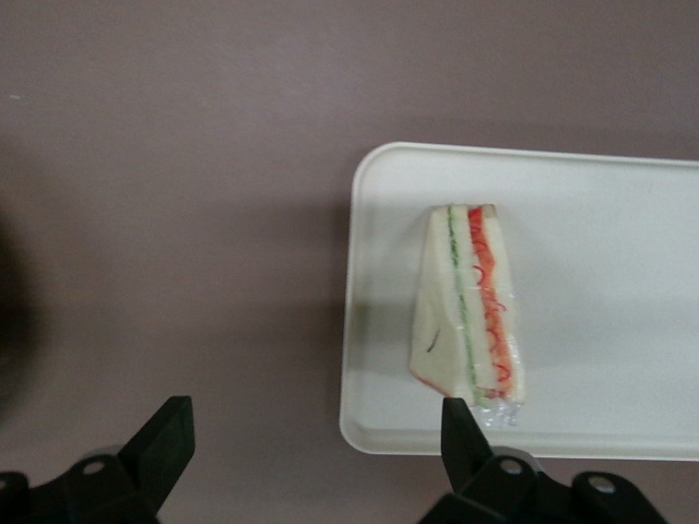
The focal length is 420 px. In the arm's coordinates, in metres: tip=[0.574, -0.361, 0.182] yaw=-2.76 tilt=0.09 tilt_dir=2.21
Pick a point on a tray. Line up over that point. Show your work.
Tray: at (612, 328)
Where the gripper would land: (330, 275)
Gap right in the picture ≈ 0.238 m
Gap up in the picture ≈ -0.051 m
Picture right, in the arm's axes = (cos(yaw), sin(yaw)) = (cos(-2.76), sin(-2.76)) = (-0.928, -0.372)
Picture up, in the arm's axes = (-sin(yaw), cos(yaw)) = (0.372, -0.928)
Move = gap right · picture right + gap up · picture up = 0.238 · (-0.928, -0.372) + (-0.051) · (0.372, -0.928) = (-0.240, -0.041) m
New position = tip + move = (0.574, -0.361) + (-0.240, -0.041) = (0.334, -0.402) m
Length of the move = √((-0.240)² + (-0.041)²) = 0.243 m
Lined up before the move (within 0.02 m)? 0.243 ≥ 0.02, so no
